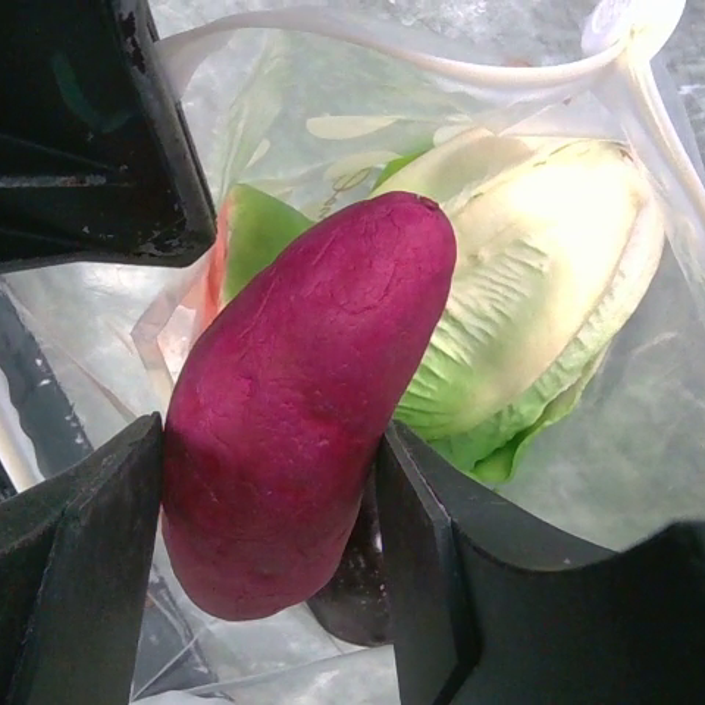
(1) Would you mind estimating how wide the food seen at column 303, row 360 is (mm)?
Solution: 42 millimetres
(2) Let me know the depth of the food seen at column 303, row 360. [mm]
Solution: 117 millimetres
